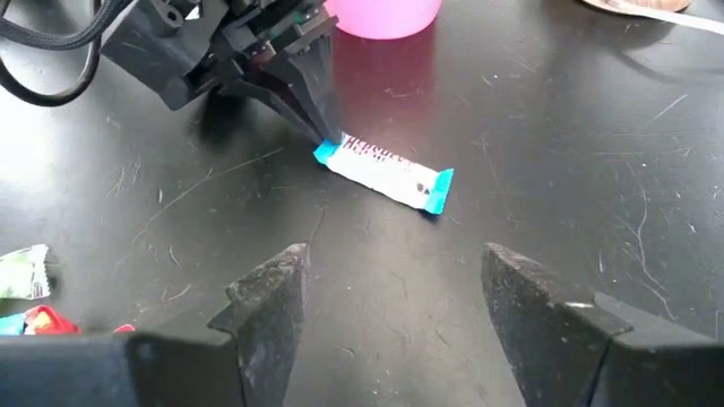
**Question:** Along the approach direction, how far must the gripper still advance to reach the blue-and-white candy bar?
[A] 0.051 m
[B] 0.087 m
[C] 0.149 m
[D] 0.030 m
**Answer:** [C] 0.149 m

